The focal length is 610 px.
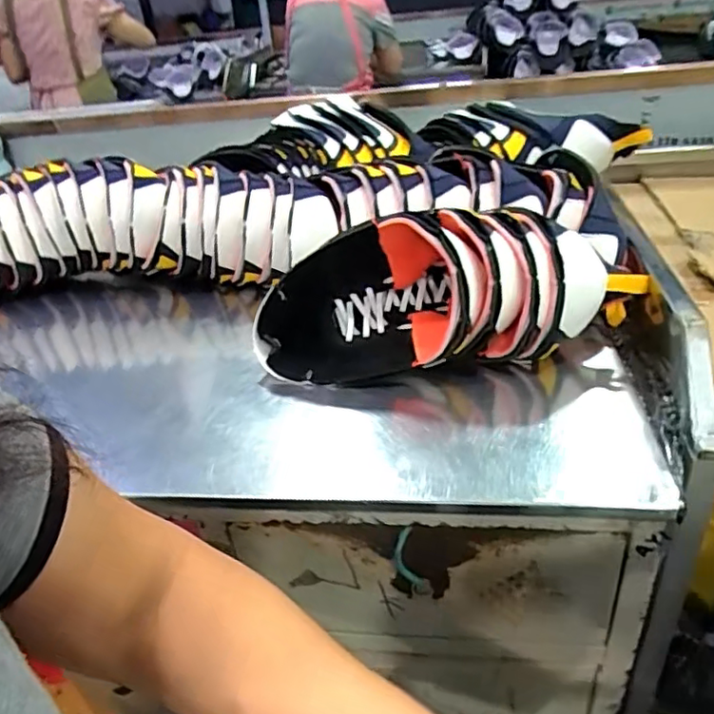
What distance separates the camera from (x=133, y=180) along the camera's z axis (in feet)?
2.66

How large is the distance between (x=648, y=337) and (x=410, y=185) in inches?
12.35

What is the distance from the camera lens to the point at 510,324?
61.0 cm

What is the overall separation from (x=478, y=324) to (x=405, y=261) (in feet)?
0.38

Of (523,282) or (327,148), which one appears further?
(327,148)

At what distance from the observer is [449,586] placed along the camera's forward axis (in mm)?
527

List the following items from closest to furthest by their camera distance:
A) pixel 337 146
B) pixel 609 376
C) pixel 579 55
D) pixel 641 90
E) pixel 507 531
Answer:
1. pixel 507 531
2. pixel 609 376
3. pixel 337 146
4. pixel 641 90
5. pixel 579 55

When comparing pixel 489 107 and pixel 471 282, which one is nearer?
pixel 471 282

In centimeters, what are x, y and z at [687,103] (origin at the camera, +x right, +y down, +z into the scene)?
(54.2, -41.5, 100.8)

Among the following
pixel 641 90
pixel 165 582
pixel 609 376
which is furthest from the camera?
pixel 641 90

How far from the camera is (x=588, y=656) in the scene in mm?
552

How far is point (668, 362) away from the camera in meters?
0.53

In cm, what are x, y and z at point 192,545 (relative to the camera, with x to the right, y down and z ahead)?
(-9.7, 11.1, 35.6)

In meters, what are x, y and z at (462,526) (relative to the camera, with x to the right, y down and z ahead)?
(0.085, 0.136, 0.484)

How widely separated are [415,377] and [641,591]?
27.6cm

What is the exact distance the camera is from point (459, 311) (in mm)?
575

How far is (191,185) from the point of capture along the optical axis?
2.624ft

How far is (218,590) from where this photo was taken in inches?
13.28

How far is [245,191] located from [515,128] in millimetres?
376

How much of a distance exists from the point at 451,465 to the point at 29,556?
321 mm

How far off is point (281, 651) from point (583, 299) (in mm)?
410

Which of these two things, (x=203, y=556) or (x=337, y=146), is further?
(x=337, y=146)

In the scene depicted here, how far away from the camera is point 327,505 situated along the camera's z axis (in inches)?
19.02
